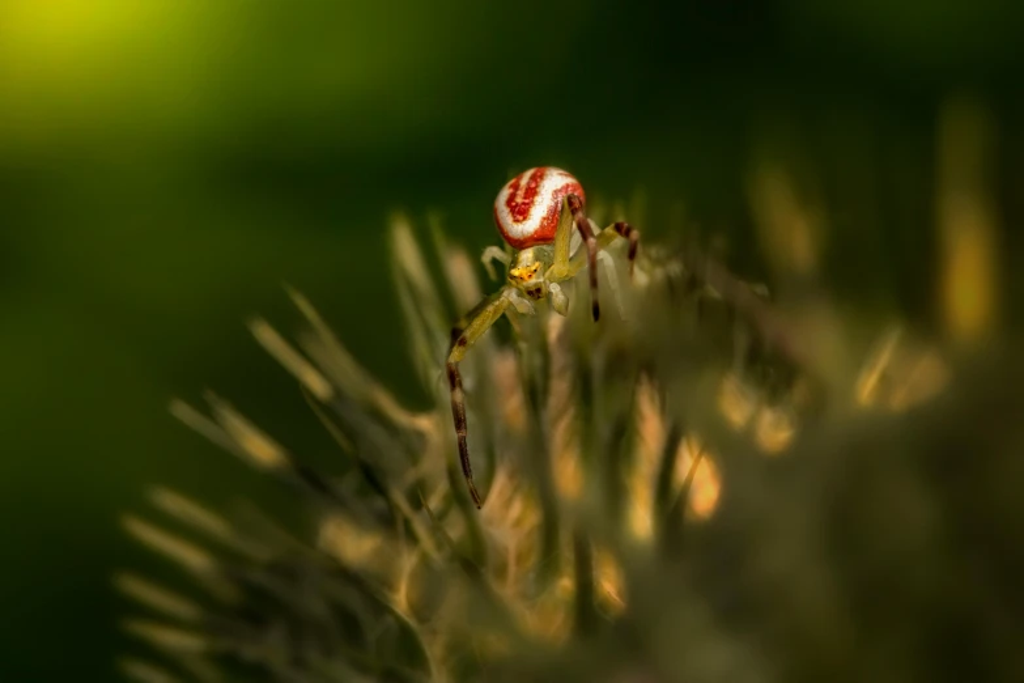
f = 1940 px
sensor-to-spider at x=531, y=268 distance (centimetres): 9.7
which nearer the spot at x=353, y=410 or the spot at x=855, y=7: spot at x=353, y=410
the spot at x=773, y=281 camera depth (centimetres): 8.8
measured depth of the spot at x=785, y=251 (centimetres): 8.8
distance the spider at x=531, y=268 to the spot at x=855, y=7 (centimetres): 3.6
